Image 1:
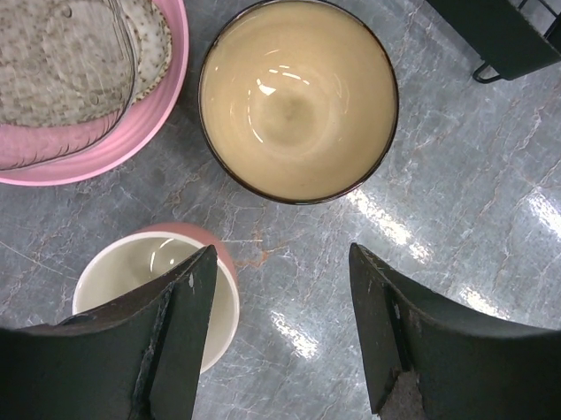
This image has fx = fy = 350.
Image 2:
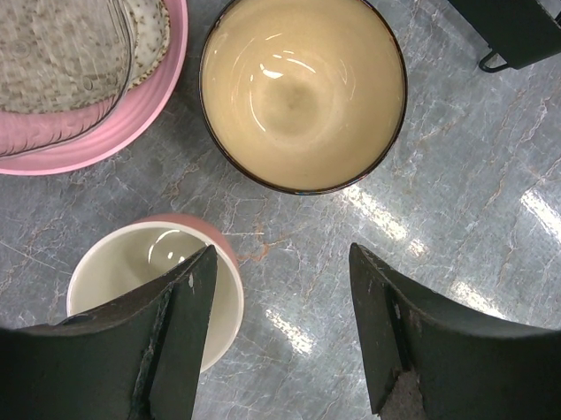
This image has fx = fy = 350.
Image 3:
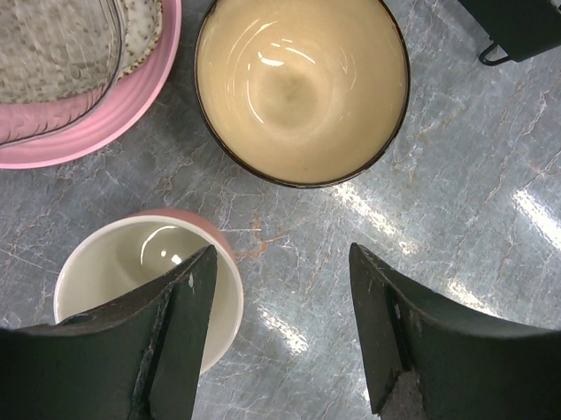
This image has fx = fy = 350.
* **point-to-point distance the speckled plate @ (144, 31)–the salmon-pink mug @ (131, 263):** 16 centimetres
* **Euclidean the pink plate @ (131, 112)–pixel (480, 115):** 28 centimetres
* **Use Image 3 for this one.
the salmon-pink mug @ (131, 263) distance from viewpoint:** 25 centimetres
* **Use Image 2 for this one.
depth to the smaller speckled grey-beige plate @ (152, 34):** 24 centimetres
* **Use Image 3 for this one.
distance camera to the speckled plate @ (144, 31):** 23 centimetres
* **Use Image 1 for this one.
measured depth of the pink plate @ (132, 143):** 24 centimetres
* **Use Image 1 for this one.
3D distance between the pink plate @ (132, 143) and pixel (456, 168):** 27 centimetres
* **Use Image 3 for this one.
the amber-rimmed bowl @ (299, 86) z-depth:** 25 centimetres
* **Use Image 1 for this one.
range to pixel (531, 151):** 32 centimetres
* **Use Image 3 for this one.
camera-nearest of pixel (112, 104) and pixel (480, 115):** pixel (112, 104)
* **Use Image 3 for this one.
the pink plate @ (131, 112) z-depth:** 22 centimetres
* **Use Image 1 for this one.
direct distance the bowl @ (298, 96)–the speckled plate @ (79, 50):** 16 centimetres
